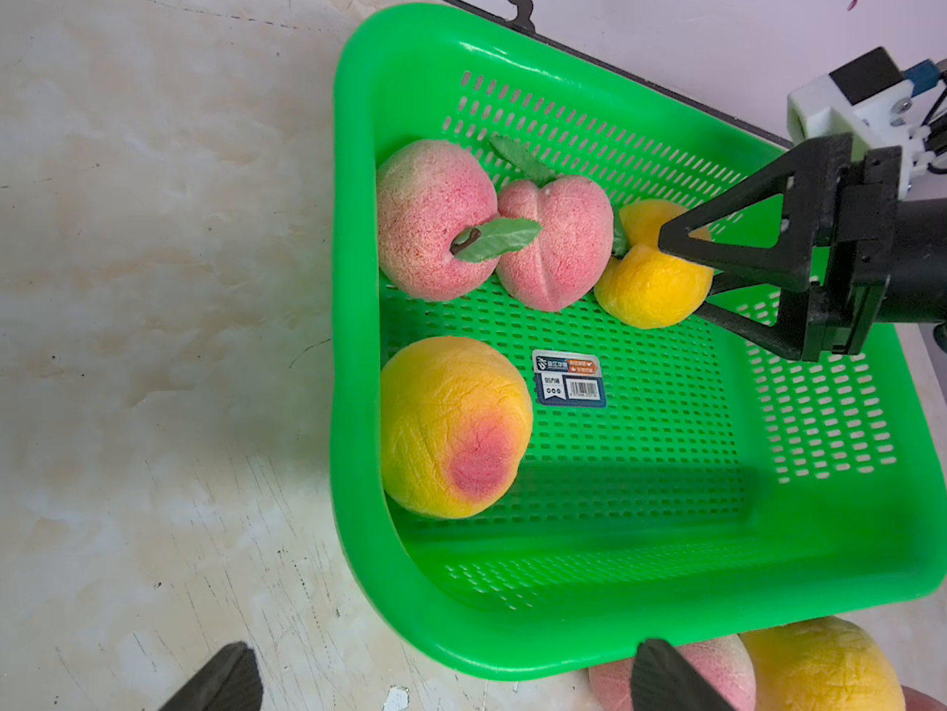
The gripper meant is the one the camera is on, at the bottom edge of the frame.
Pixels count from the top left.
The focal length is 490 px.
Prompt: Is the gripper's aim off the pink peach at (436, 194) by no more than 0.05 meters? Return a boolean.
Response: false

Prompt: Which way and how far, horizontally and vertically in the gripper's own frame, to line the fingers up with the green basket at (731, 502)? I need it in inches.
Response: right 8.3 inches / down 5.2 inches

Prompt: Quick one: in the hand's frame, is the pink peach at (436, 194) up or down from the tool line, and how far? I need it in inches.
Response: up 2.6 inches

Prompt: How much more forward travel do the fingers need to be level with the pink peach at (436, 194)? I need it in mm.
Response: about 172 millimeters

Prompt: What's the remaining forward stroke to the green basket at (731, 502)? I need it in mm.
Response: about 216 millimeters

